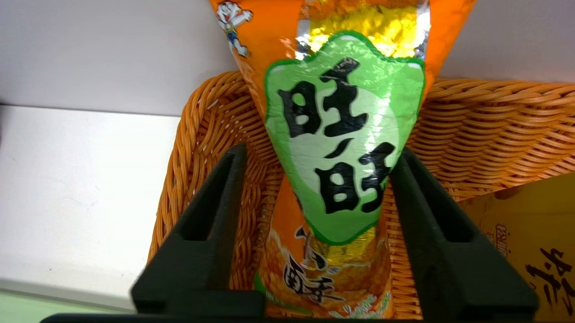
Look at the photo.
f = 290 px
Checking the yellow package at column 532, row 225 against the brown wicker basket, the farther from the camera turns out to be the brown wicker basket.
